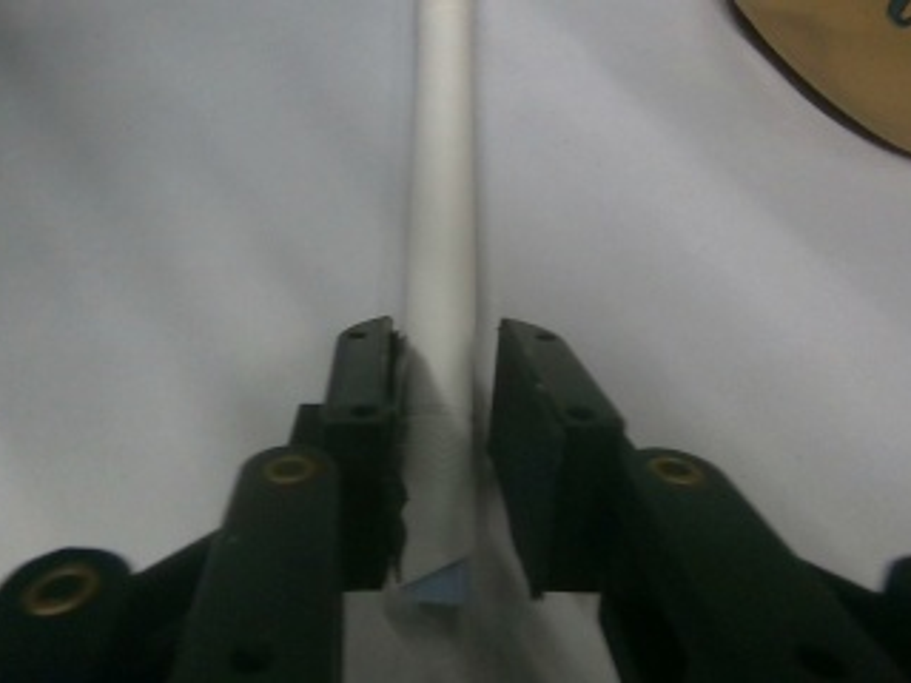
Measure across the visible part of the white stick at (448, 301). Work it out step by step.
Real size ≈ 1.1 cm
Opposite edges: (408, 301), (474, 301)
Size in the image = 474 − 408 = 66 px
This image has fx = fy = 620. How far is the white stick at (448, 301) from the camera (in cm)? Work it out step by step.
Depth = focal length × real size / size in the image = 620 × 1.1 / 66 = 10.3 cm
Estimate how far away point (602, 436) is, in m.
0.066
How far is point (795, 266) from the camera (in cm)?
12.3
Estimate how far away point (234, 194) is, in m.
0.129
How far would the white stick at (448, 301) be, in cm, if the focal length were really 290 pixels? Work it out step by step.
Depth = focal length × real size / size in the image = 290 × 1.1 / 66 = 4.8 cm
